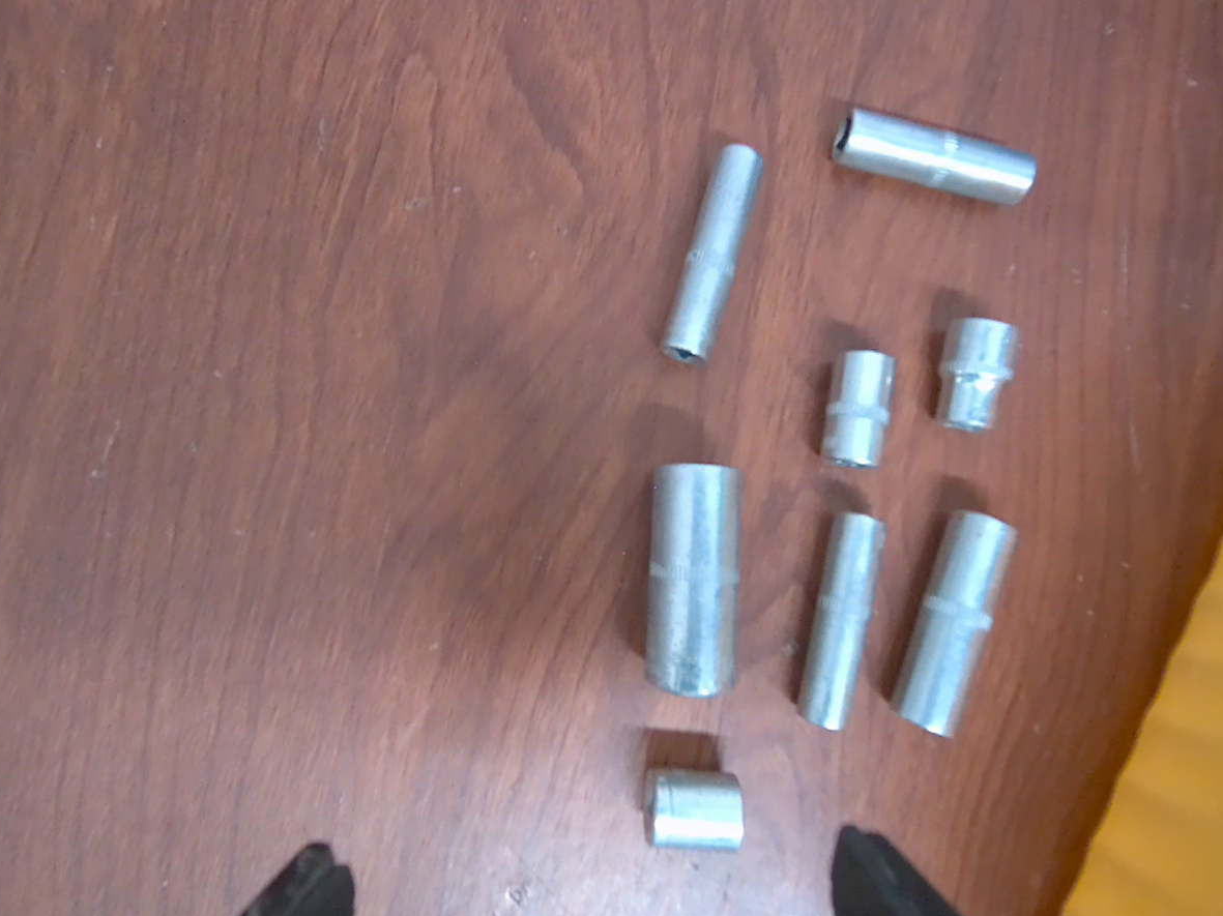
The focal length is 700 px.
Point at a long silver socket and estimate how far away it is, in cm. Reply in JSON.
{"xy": [977, 548], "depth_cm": 16.0}
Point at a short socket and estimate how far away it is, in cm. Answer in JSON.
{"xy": [866, 376], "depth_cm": 16.0}
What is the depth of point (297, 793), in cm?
15.7
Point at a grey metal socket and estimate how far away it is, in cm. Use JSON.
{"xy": [734, 181], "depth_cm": 16.1}
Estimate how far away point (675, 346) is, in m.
0.159
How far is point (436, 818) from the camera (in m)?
0.159
